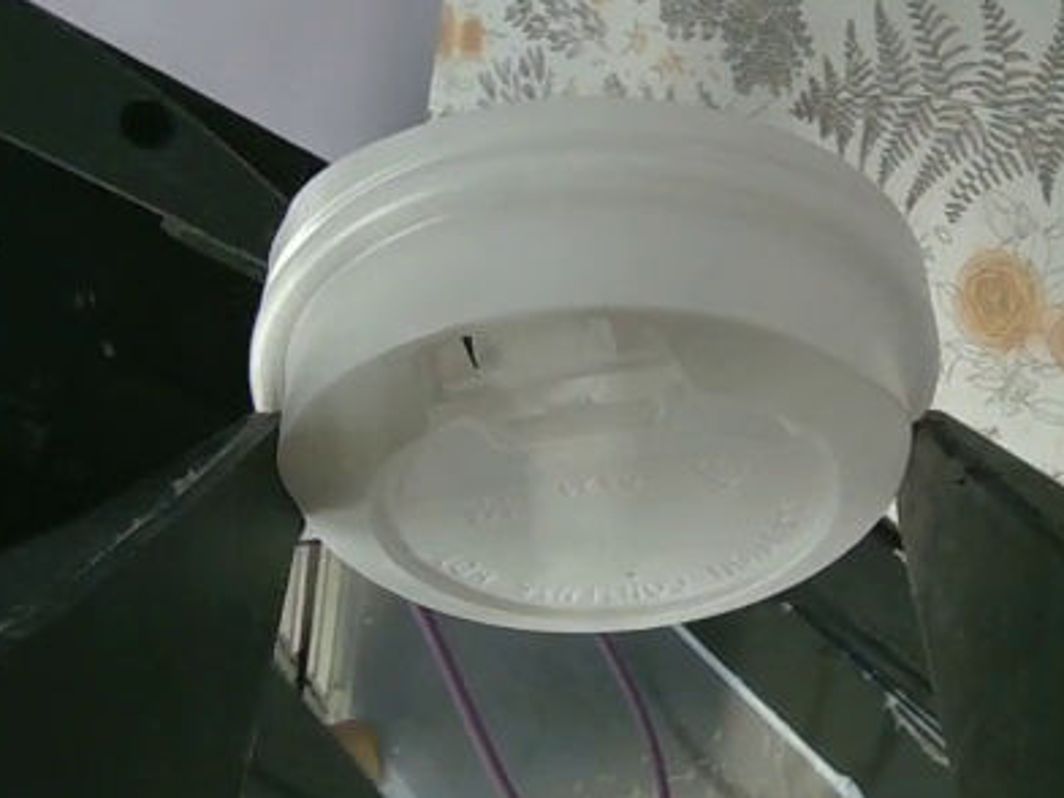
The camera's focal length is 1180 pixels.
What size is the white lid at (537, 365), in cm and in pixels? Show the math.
Physical span ≈ 7.7 cm
Endpoints: (253, 365), (937, 365)
Span in the image = 937 - 253 = 684 px
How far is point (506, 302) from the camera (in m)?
0.115
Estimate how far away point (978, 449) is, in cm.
11.9
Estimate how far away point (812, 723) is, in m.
0.561
